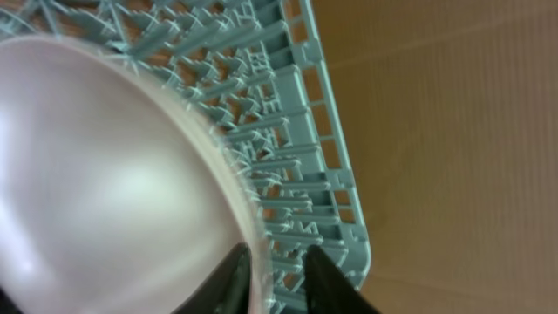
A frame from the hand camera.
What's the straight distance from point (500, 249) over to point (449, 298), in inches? 4.3 inches
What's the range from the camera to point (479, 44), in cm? 35.7 centimetres
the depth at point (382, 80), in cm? 43.4 centimetres
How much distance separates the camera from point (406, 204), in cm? 44.0 centimetres
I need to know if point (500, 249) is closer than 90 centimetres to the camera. yes
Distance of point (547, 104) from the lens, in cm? 33.0 centimetres
